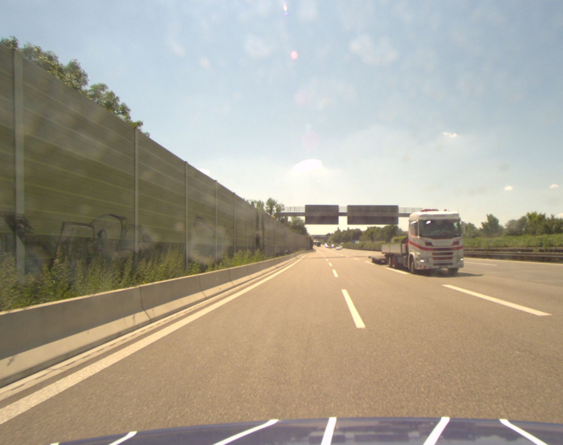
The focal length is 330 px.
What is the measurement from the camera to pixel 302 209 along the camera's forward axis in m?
58.8

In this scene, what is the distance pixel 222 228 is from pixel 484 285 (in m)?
14.3

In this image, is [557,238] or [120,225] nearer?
[120,225]

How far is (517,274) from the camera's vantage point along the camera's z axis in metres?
15.0

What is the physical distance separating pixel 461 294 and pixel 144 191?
1108 cm

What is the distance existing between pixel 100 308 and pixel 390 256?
67.9 feet

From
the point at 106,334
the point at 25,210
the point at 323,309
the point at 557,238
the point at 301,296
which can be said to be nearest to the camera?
the point at 106,334

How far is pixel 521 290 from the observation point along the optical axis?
10.3 metres

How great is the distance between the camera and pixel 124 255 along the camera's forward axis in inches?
426

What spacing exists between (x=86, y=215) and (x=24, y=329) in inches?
189

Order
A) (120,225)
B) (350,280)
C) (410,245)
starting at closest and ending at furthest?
(120,225) → (350,280) → (410,245)

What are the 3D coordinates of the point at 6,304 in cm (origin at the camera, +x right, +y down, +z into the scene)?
(-388, 121, 543)

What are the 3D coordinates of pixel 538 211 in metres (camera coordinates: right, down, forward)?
(48.98, -2.37, 56.79)

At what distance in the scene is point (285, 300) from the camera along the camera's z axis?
10883 mm

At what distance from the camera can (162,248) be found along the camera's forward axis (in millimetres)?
13160

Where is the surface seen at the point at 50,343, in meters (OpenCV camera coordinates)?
(-3.33, 1.80, 5.39)

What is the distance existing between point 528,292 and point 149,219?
13.0 m

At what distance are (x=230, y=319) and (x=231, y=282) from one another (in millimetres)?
6387

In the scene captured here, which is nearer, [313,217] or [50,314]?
[50,314]

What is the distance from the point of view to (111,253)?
33.6 feet

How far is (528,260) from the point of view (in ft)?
79.9

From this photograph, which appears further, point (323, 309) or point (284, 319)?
point (323, 309)

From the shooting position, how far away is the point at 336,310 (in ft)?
28.6
